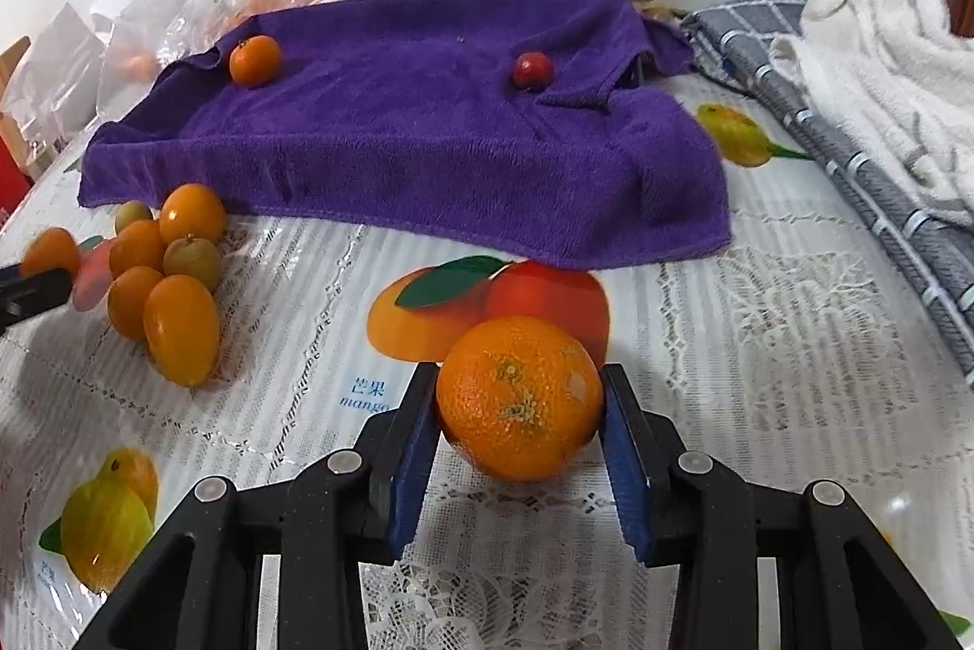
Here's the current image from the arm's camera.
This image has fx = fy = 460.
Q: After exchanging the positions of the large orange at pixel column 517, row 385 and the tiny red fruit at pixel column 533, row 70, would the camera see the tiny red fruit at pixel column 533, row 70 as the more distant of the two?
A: No.
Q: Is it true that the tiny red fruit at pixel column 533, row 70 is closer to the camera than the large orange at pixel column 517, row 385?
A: No.
